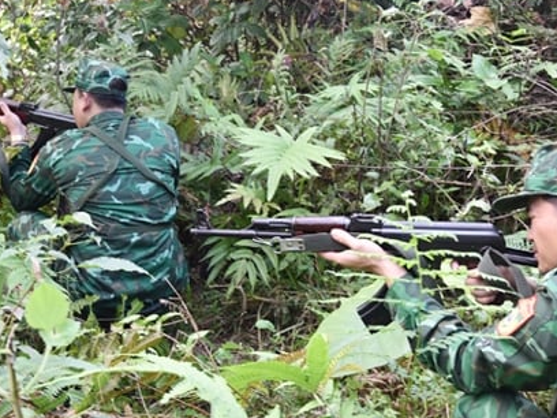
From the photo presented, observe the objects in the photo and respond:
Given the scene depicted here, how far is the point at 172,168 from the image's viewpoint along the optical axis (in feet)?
17.1

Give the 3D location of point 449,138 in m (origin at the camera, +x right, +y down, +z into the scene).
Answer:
(1.10, -0.45, 5.55)

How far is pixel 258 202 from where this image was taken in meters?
5.24

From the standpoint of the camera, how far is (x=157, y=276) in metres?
5.04

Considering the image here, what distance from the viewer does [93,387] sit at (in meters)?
2.83

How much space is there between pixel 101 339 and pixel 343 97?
9.39 ft

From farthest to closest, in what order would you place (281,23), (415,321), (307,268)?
1. (281,23)
2. (307,268)
3. (415,321)

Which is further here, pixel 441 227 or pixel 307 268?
pixel 307 268

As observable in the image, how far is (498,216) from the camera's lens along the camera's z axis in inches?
201

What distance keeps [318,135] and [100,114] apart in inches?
57.2

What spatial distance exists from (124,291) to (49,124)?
118 cm

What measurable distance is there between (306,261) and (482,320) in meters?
1.86

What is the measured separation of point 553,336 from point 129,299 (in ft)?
9.66

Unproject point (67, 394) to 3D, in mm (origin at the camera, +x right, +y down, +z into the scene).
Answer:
(-691, 606, 2847)

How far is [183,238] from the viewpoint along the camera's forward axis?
596 centimetres

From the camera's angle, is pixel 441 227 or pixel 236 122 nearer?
pixel 441 227

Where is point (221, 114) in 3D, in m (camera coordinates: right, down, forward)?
(-0.41, -0.68, 6.24)

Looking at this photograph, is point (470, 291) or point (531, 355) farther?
point (470, 291)

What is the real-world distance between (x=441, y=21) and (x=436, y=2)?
15 cm

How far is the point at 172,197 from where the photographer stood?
17.1 ft

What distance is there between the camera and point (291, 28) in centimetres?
679

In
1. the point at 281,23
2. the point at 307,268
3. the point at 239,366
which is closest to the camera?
the point at 239,366

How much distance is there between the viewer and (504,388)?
2946 mm
